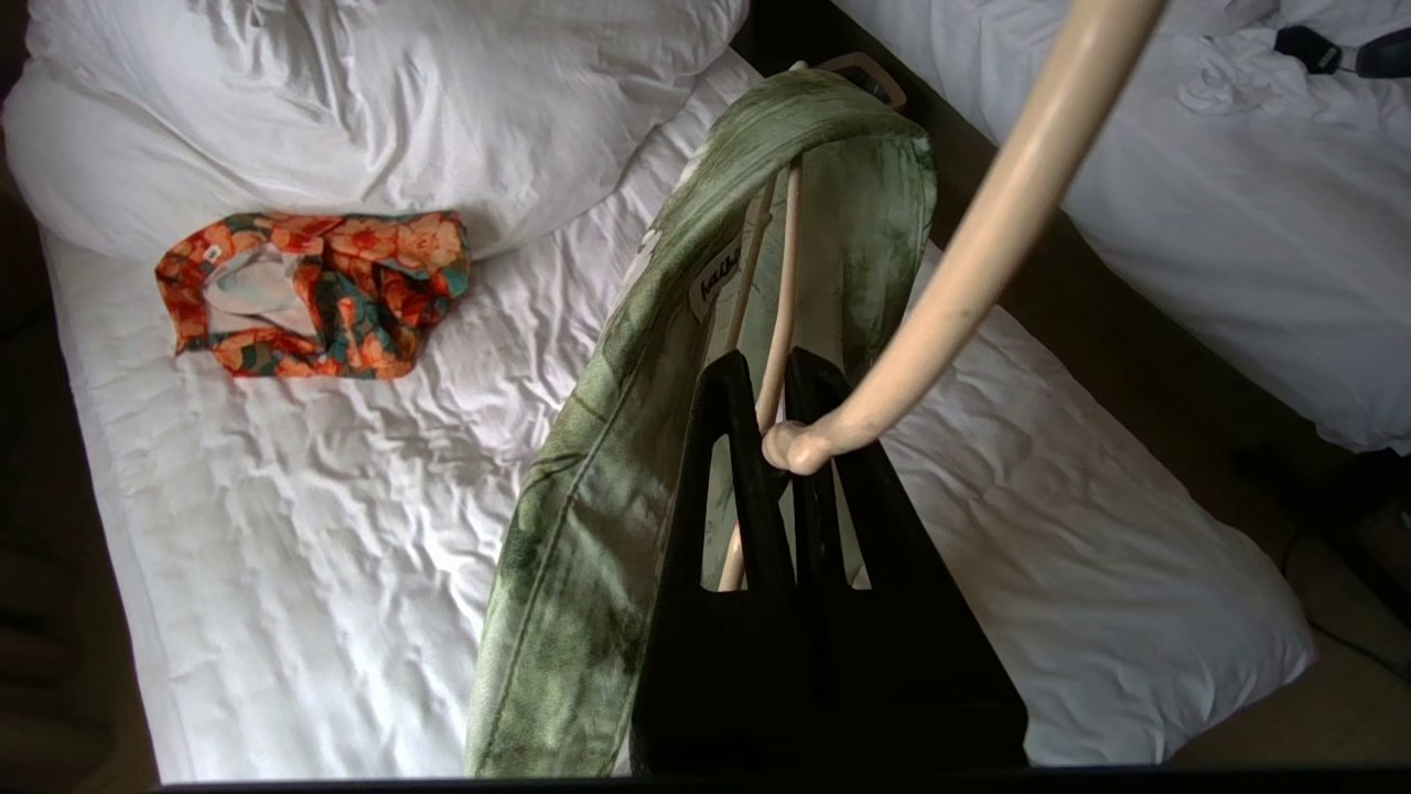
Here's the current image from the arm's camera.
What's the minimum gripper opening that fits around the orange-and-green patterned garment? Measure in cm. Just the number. 22.7
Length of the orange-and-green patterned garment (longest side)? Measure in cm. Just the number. 45.0
